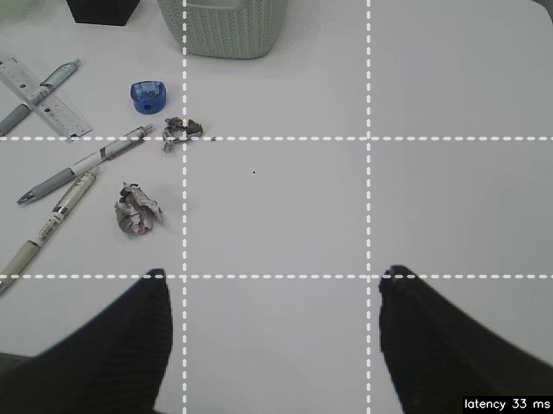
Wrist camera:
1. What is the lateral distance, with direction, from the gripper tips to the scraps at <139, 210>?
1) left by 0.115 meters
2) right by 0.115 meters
1
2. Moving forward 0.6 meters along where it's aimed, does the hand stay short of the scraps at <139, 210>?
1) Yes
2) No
2
